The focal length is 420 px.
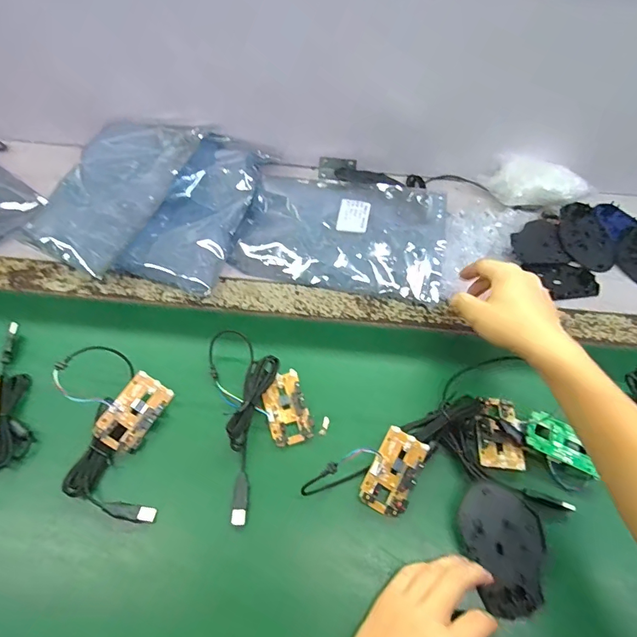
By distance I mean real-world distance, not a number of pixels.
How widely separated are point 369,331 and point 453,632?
30.8 cm

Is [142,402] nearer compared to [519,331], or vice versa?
[519,331]

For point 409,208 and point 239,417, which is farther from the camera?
point 409,208

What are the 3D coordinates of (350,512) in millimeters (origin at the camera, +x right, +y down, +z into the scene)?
(31, 194, 422)

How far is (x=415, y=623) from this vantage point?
33.5 centimetres

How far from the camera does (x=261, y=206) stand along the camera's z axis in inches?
24.92

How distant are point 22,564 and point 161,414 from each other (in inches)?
6.89

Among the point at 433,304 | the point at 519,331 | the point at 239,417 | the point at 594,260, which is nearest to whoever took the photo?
the point at 519,331

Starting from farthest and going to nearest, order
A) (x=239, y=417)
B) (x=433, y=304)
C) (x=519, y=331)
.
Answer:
(x=433, y=304), (x=239, y=417), (x=519, y=331)

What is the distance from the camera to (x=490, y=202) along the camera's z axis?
0.660 meters

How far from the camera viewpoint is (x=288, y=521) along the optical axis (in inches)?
16.39

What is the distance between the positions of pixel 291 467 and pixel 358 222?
32.5 cm

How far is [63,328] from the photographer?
523 mm

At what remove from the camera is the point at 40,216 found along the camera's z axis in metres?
0.609

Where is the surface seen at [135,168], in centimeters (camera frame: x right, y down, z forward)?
(-25.5, -20.9, 59.1)

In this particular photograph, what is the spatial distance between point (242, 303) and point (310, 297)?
0.285ft

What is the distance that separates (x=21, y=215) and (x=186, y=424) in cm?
42.3

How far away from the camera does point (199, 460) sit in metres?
0.444

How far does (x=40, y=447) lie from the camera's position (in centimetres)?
44.9

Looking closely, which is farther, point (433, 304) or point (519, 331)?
point (433, 304)

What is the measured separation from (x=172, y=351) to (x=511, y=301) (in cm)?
36.8

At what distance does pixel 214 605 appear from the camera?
0.386 m

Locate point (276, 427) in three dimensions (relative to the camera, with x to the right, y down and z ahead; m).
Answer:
(-0.046, 0.117, 0.456)
